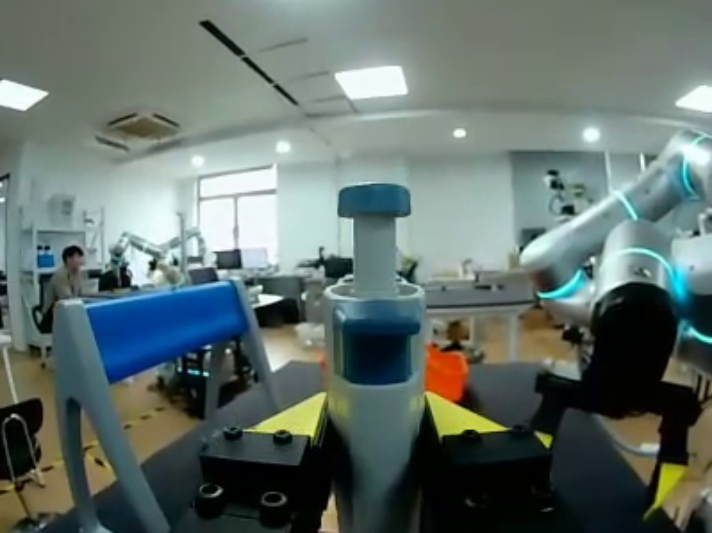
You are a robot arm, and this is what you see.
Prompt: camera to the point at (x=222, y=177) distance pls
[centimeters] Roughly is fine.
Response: It's 603 cm away.

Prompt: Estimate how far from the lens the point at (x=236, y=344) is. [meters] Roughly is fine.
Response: Depth: 2.93 m.

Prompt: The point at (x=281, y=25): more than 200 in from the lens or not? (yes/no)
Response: No.

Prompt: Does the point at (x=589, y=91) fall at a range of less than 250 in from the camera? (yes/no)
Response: Yes.

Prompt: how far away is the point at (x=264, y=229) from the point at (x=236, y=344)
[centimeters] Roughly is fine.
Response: 328 cm

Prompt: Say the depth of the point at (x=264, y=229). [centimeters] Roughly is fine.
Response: Around 593 cm.

